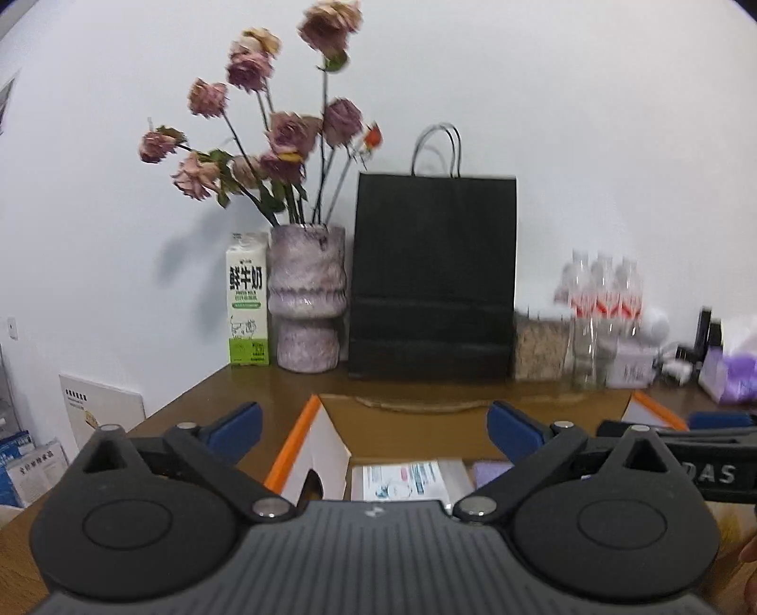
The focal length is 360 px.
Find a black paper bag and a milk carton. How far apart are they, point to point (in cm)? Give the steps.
Black paper bag: pixel (435, 242), depth ≈ 52.0 cm
Milk carton: pixel (245, 272), depth ≈ 56.9 cm
Gap in the image plane ≈ 31.0 cm
Depth gap = 56.9 − 52.0 = 4.9 cm
Straight-line distance = √(gap in the image plane² + depth gap²) = √(31.0² + 4.9²) = 31.4 cm
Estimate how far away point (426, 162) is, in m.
0.597
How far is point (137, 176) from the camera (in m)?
0.659
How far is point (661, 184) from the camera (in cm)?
54.0
